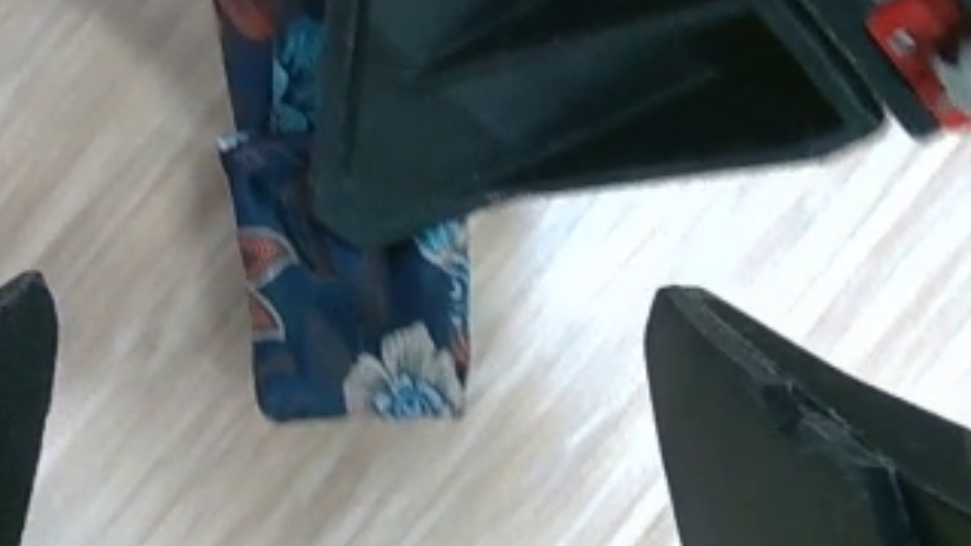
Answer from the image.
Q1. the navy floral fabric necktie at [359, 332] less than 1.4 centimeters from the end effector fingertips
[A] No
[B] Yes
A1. [A]

